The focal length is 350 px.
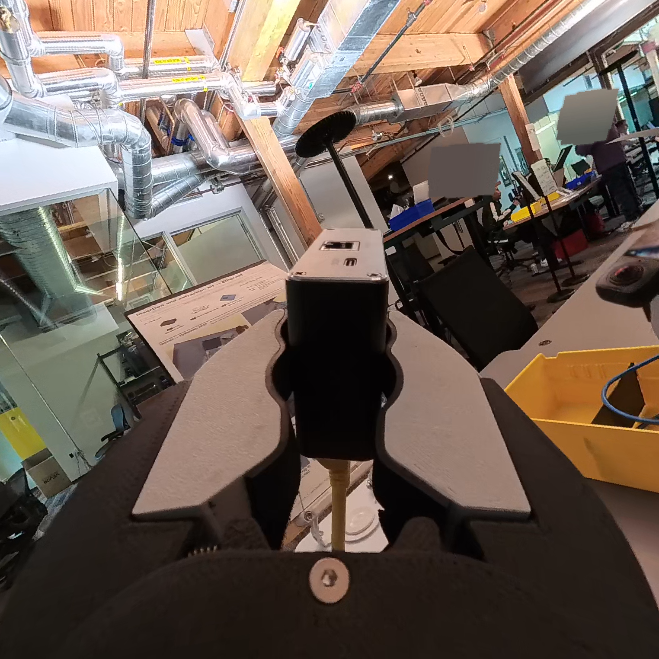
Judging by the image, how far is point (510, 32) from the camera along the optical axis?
195.97 inches

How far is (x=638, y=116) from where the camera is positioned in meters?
4.910

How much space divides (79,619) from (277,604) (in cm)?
2.9

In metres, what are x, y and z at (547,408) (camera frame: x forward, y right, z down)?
(0.635, 0.408, 0.147)

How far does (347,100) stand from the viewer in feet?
15.986

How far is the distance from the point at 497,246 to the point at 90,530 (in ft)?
17.945

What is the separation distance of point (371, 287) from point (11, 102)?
9.750 feet

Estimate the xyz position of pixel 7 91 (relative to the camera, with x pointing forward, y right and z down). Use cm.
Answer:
(204.7, -180.2, -133.3)

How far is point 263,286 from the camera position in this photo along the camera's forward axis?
66.0 cm

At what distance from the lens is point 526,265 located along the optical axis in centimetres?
483.3

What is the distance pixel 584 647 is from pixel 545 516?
0.020m

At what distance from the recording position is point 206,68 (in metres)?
2.863

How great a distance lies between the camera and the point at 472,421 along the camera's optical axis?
3.11 inches

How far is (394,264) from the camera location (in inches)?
136.55

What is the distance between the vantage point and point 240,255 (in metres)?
4.505

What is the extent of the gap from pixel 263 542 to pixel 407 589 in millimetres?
24

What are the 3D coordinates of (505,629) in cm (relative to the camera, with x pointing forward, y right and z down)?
(4.3, 2.3, 3.9)

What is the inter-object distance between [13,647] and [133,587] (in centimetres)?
1.6
